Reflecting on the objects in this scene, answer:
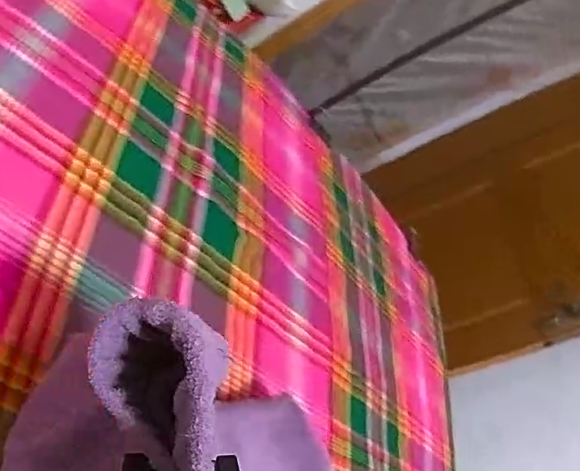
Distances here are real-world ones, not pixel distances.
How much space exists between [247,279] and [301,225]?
127mm

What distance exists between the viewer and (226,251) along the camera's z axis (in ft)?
1.17

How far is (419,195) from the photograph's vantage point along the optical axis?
1.89 meters

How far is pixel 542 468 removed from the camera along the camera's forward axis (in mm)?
1247

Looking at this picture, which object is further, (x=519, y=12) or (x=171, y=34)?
(x=519, y=12)

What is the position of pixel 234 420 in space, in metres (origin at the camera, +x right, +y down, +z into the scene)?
(-0.029, 0.103, 0.264)

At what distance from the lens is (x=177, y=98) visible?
0.40 m

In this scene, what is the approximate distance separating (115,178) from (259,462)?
0.631 ft

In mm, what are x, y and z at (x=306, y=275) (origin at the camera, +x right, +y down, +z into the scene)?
(15, 35, 443)

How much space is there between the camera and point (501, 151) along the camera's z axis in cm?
175.7

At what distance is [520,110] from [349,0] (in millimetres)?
888

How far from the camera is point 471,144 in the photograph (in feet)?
6.18

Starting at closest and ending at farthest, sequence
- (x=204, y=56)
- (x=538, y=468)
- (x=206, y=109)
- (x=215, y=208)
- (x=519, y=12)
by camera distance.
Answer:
(x=215, y=208)
(x=206, y=109)
(x=204, y=56)
(x=538, y=468)
(x=519, y=12)

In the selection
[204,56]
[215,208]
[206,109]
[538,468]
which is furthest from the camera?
[538,468]

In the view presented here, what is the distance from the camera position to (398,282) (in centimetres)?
66.7

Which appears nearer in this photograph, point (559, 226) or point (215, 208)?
point (215, 208)

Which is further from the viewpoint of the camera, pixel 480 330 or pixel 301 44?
pixel 301 44

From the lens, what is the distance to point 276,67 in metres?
1.79

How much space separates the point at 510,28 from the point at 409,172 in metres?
0.74

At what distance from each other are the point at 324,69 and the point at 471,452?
1.41 metres

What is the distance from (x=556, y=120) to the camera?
166.5cm

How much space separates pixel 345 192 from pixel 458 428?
1.20 metres

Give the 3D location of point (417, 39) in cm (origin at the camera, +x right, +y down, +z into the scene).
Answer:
(49.4, -73.8, 172.3)
